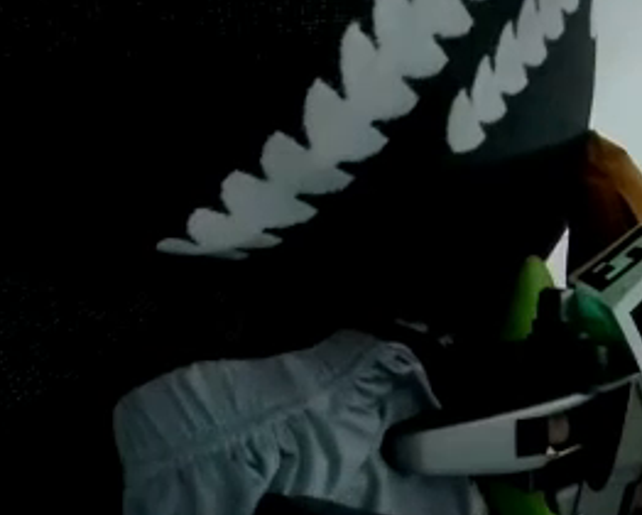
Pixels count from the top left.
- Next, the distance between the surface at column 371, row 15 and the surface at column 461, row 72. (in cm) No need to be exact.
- Roughly 5 centimeters in a straight line.
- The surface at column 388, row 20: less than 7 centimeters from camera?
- no
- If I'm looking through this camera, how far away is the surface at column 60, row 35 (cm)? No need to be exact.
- Around 6 centimeters.
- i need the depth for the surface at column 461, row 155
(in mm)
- It's roughly 182 millimeters from the lens.
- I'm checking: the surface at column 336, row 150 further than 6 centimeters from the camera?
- yes
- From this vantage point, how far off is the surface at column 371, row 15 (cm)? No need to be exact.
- Around 10 centimeters.
